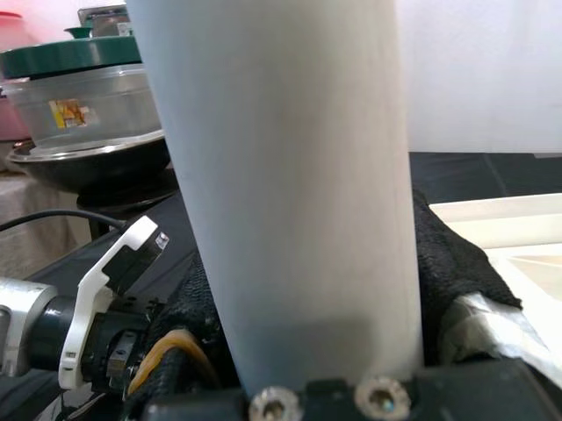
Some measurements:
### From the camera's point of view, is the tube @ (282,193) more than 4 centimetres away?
yes

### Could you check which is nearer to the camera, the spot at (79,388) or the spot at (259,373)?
The closer one is the spot at (259,373).

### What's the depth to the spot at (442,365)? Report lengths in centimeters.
It's about 6.4 centimetres away.

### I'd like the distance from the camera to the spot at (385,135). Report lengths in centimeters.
I'd say 5.9 centimetres.

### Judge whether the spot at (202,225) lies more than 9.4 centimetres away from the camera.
no

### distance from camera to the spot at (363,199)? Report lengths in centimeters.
It's about 5.8 centimetres away.

